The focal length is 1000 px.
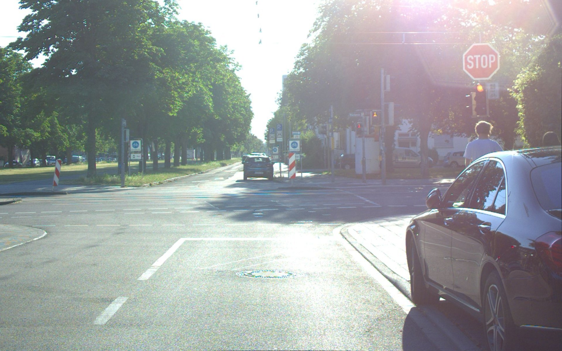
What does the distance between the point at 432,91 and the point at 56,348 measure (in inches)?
1569

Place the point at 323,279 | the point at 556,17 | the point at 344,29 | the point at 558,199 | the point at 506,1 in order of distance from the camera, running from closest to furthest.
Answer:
1. the point at 558,199
2. the point at 323,279
3. the point at 556,17
4. the point at 506,1
5. the point at 344,29

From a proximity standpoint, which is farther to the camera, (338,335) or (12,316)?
(12,316)

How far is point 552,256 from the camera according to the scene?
602 centimetres

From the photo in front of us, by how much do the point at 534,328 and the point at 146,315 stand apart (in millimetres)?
4038

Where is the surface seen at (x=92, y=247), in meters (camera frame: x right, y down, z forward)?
(-2.92, 1.18, 15.71)

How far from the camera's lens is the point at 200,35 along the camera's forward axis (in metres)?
65.6

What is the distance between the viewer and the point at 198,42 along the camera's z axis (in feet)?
203

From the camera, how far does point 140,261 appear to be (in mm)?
13898

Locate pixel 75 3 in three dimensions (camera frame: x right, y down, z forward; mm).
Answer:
(-10259, -8439, 50637)

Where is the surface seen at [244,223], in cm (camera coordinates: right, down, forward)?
(-75, 112, 2175)

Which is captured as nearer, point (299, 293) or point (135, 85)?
point (299, 293)

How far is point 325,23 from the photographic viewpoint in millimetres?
60185

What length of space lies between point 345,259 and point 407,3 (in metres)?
40.3

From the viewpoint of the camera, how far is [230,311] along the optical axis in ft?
30.7

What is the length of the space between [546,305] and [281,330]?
122 inches

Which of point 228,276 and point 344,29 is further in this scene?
point 344,29

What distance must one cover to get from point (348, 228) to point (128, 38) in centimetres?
3640

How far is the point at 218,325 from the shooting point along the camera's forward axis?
8610 millimetres

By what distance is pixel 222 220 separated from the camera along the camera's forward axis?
22.9 meters

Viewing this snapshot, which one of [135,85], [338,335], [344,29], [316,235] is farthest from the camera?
[344,29]

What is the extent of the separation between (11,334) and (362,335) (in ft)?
9.35

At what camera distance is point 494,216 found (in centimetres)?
718
